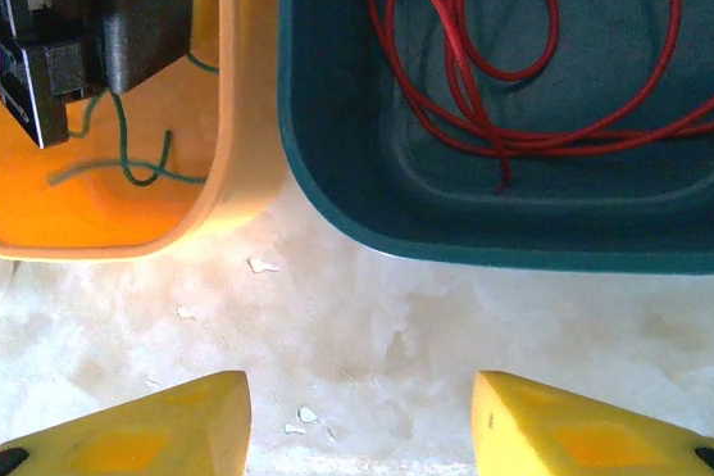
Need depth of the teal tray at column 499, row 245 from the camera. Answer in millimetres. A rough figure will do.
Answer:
144
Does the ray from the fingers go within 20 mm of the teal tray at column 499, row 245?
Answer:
no
